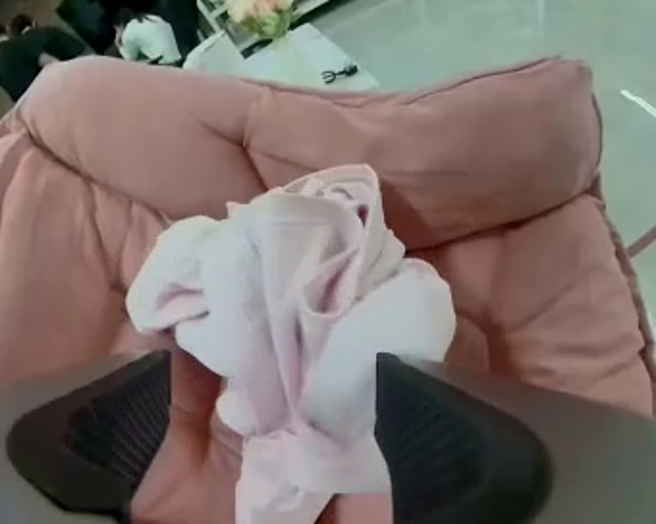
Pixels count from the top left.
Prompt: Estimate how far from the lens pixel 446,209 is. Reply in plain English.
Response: 0.345 meters or so.

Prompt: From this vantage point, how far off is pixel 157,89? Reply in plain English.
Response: 0.295 meters from the camera.

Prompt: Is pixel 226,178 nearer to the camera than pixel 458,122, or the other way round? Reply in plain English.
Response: Pixel 458,122, by the look of it.

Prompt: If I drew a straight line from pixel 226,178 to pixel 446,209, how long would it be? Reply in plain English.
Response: Around 0.276 meters, point to point.

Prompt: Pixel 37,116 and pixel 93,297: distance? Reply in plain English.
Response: Close to 0.265 meters.

